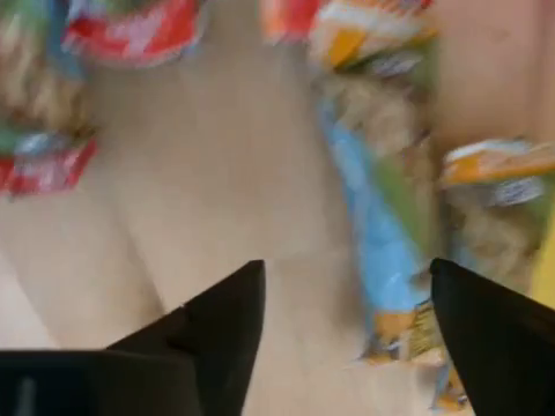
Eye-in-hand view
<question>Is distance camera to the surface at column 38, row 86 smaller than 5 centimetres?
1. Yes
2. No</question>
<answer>2.</answer>
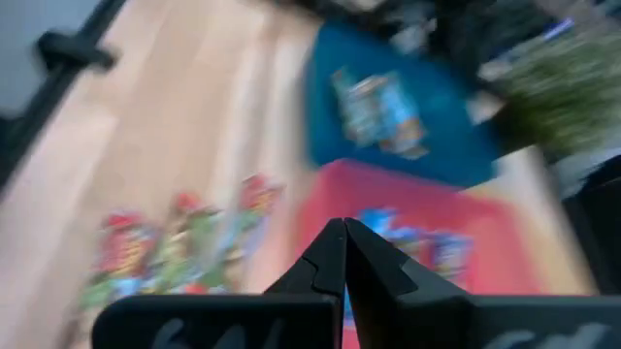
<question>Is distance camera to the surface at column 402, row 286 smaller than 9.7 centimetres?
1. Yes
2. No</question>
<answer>1.</answer>
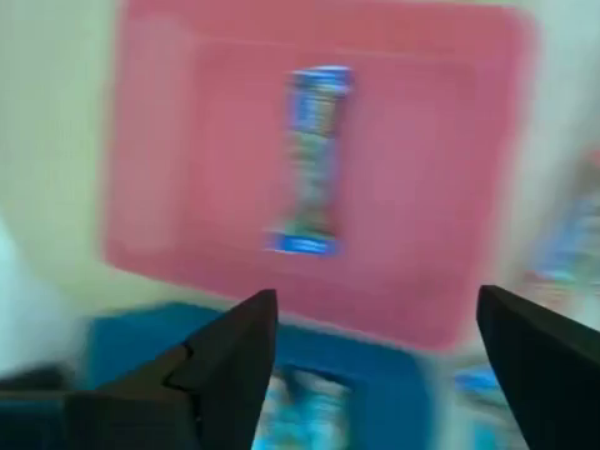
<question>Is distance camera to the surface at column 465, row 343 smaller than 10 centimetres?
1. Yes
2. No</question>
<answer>2.</answer>
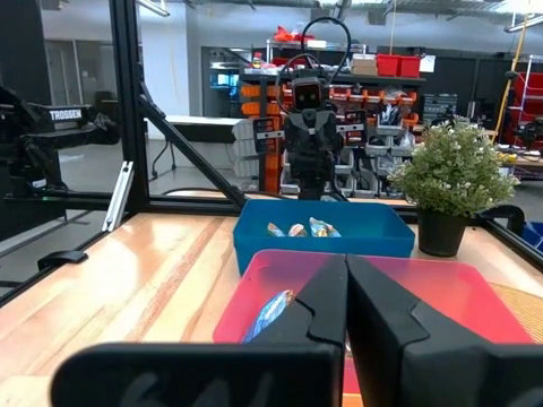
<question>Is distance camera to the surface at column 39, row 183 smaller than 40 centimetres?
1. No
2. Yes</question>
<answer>1.</answer>
